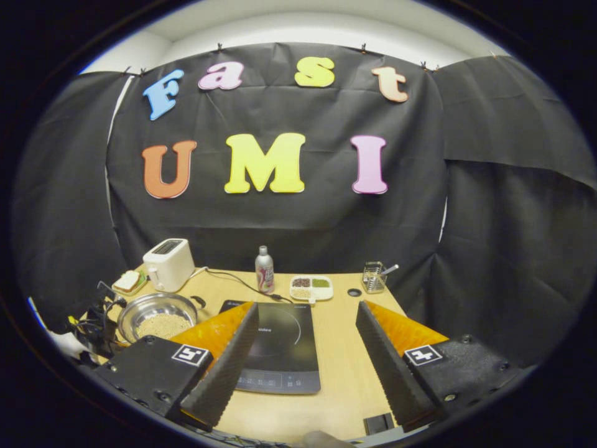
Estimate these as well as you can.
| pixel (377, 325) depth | 10 centimeters |
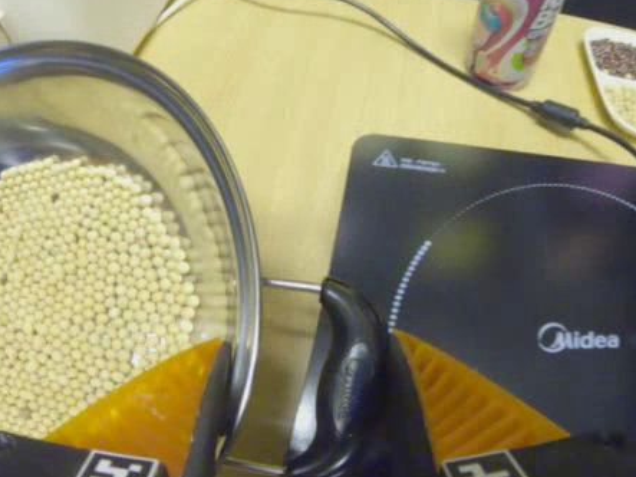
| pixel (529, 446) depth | 8 centimeters |
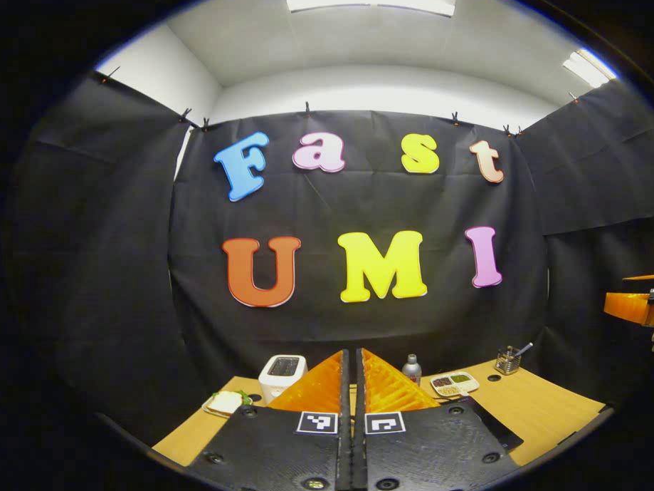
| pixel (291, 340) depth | 77 centimeters |
